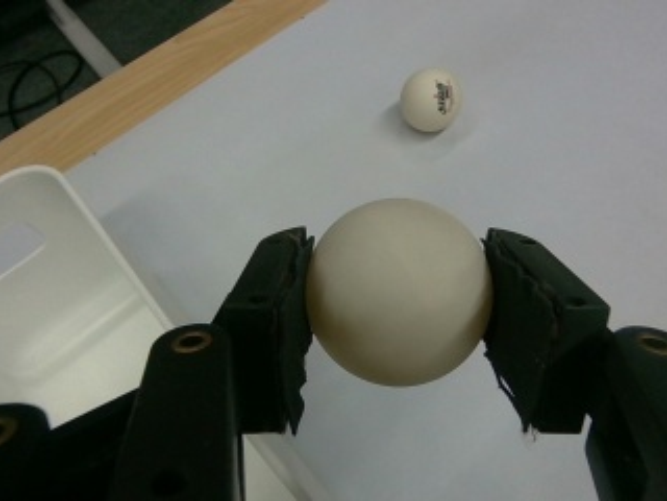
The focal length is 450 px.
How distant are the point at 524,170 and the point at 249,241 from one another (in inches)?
7.14

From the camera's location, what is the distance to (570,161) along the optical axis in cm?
28.5

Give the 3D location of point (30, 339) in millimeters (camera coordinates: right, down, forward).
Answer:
(-169, 49, 259)

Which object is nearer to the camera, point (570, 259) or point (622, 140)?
point (570, 259)

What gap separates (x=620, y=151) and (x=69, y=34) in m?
1.650

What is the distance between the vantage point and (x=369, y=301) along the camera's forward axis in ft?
0.282

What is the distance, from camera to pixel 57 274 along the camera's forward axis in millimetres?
248

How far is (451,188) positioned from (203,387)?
24.9 cm

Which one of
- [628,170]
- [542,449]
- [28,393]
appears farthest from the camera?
[628,170]

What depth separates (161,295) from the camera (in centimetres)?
27.7

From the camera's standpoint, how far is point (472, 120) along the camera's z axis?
31.0 centimetres

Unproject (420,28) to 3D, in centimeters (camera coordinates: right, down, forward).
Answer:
(7.0, -17.9, 36.0)

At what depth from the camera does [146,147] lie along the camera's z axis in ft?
1.098

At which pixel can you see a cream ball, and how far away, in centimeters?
[399, 291], 8.5 centimeters

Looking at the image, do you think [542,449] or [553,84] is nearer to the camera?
[542,449]

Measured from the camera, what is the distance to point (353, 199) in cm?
29.1

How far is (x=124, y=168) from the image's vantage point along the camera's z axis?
1.075 feet

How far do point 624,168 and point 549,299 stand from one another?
0.258 meters
